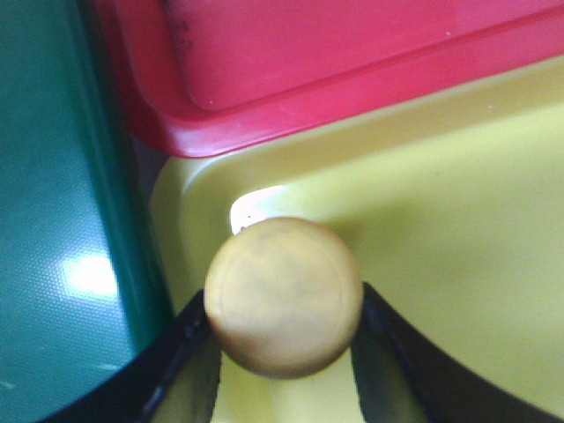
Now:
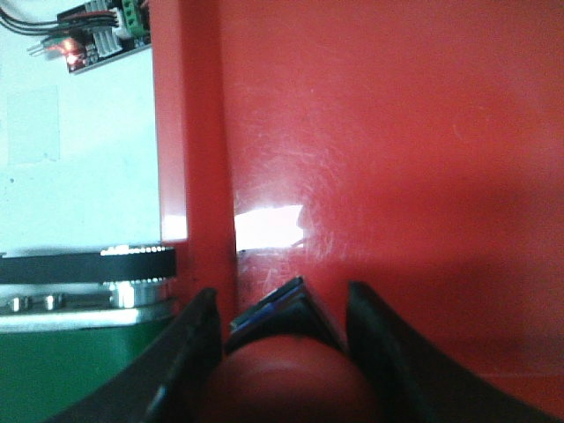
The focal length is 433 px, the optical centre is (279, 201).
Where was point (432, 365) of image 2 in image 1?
on the gripper
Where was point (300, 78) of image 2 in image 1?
out of view
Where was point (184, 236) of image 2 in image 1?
out of view
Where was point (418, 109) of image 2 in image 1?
out of view
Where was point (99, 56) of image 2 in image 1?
out of view
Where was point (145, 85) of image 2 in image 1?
out of view
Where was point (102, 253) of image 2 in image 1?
out of view
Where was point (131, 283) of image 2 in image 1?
out of view
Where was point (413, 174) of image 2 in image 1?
out of view
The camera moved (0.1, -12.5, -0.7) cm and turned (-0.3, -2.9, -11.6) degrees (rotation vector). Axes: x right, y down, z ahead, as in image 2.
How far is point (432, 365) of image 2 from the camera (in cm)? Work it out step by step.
In image 1: it moves with the camera, so can't triangulate
Estimated depth ~ 7.6 cm
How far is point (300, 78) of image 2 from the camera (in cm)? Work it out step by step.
In image 1: out of view, so can't triangulate
Estimated depth ~ 21.3 cm
